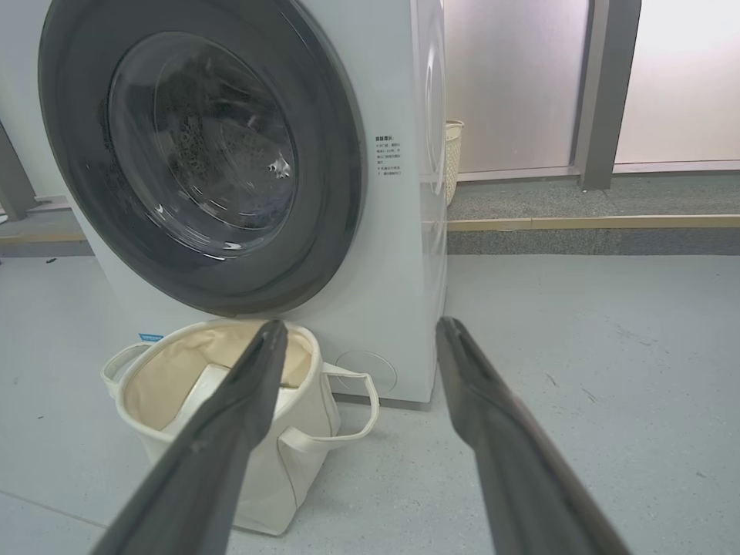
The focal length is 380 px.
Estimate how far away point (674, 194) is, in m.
1.101
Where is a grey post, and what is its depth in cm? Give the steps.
Position in the image: (597, 93)
Opposite edges: (582, 91), (625, 97)
Span in the image = sqrt((625 - 582)^2 + (97 - 91)^2) = 43 px
Real span: about 11.9 cm
Distance = focal length * real span / span in the image = 380 * 11.9 / 43 = 105.2 cm
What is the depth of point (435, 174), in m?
0.628
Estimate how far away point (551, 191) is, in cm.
123.7
